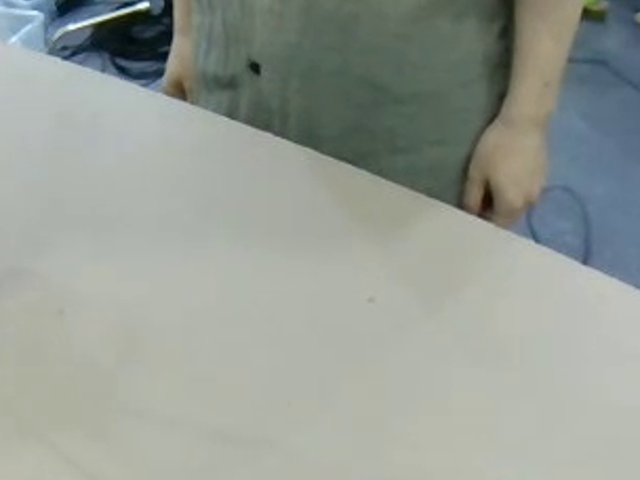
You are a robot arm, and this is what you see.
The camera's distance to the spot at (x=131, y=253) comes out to 19.6 inches.
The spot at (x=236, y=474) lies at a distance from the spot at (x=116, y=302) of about 5.8 inches.
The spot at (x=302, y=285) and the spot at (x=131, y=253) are 4.7 inches apart.
